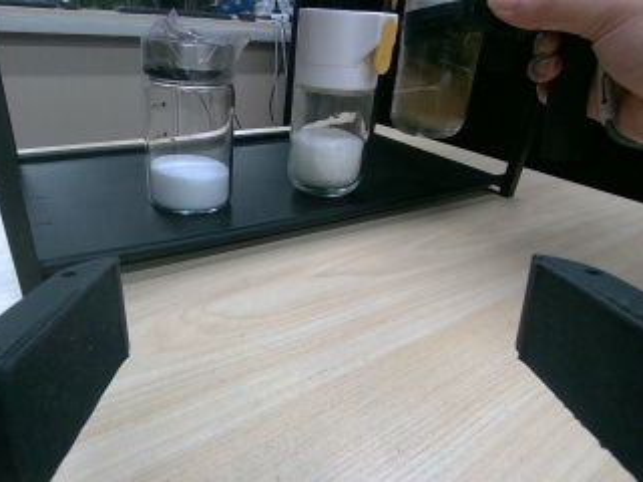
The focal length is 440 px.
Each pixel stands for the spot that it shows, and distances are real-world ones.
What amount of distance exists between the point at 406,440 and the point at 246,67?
176.3 cm

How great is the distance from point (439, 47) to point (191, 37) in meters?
0.178

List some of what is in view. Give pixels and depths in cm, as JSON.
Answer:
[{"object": "dark lid", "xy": [189, 57], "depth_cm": 24.2}, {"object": "held jar", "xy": [435, 77], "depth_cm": 33.2}]

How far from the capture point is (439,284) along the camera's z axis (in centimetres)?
26.2

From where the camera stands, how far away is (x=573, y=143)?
302 millimetres

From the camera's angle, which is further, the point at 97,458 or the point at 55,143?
the point at 55,143

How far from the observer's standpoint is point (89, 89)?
1.396 m

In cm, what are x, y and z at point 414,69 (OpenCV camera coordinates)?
(7.0, -13.1, 33.6)

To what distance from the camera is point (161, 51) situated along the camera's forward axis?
24.1cm

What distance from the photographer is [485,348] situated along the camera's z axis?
213mm

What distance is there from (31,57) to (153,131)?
4.456 ft

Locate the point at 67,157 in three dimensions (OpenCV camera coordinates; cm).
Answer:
(-21.9, -7.2, 35.7)

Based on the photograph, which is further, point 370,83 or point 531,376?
point 370,83

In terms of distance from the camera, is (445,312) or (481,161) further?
(481,161)

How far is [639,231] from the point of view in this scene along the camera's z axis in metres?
0.370

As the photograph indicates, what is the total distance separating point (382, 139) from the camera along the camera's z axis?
0.519 m

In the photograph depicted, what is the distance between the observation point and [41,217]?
25.9 cm

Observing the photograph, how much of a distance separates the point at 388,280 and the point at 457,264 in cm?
5.6
